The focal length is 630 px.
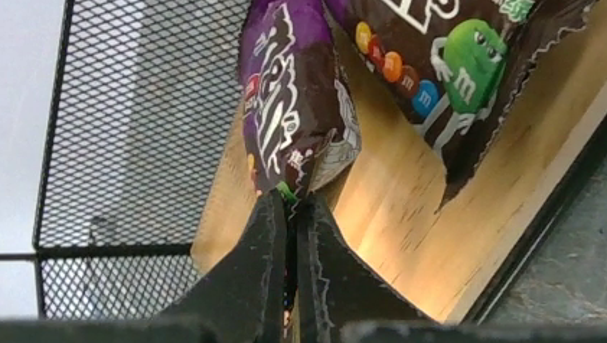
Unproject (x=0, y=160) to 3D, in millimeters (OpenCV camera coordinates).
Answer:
(-273, -10, 559)

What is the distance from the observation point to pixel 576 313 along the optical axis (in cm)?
15.5

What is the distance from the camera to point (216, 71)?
35.4cm

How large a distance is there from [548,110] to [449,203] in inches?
1.58

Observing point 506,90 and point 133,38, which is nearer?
point 506,90

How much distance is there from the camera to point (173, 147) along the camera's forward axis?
41.7cm

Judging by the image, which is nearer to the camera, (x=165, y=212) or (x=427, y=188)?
(x=427, y=188)

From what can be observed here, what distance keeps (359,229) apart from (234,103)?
0.149 meters

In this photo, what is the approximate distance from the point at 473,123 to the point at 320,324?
0.080m

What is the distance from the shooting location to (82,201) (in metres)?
0.578

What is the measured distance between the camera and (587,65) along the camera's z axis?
0.135 metres

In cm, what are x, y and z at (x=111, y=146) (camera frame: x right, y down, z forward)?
(-17.1, -2.3, 55.5)

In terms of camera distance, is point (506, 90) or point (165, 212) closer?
point (506, 90)

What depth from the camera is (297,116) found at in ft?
0.463

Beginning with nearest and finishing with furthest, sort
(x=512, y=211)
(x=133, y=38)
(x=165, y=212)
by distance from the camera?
(x=512, y=211)
(x=165, y=212)
(x=133, y=38)

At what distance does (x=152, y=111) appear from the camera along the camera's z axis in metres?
0.461

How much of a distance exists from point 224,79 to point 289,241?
0.243 metres

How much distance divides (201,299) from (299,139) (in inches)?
2.28

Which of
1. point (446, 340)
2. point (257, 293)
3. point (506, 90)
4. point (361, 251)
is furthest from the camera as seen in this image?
point (361, 251)

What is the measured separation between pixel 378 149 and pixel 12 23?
0.437 m

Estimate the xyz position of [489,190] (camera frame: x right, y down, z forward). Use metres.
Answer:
(0.047, 0.005, 0.159)

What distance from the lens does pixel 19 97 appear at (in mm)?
546

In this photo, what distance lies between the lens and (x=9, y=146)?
557mm
